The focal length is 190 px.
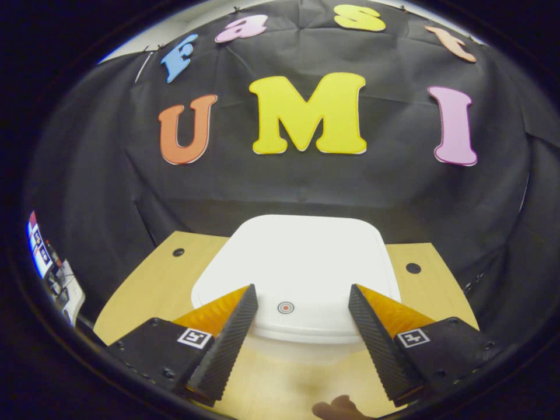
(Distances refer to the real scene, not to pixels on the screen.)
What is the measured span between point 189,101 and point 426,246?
3.691 feet

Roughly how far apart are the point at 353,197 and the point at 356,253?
0.38 meters

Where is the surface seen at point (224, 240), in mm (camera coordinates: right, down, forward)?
(-227, 135, 726)

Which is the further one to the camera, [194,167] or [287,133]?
[194,167]

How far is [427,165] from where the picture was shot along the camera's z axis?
1.334 feet

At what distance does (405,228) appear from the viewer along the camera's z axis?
54.4 cm

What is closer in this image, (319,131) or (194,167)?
(319,131)

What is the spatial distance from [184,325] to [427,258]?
2.327 feet

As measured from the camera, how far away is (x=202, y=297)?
153 millimetres

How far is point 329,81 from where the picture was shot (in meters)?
0.41

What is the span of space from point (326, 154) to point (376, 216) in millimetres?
276

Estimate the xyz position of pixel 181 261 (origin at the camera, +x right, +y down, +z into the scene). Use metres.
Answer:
(-0.380, 0.213, 0.608)

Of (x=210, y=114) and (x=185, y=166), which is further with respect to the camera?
(x=185, y=166)

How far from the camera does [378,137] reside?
1.451 feet

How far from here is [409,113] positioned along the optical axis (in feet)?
1.20

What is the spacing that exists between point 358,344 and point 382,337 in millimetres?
61

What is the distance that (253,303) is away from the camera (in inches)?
5.43

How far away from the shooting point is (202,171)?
2.117ft

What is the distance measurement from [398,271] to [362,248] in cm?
40.3

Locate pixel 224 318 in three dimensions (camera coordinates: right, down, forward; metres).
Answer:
(-0.039, 0.079, 0.098)

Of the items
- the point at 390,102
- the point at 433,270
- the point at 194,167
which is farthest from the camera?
the point at 194,167

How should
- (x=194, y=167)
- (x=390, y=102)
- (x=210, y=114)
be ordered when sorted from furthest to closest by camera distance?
(x=194, y=167) > (x=210, y=114) > (x=390, y=102)

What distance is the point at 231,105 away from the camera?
52.5 centimetres
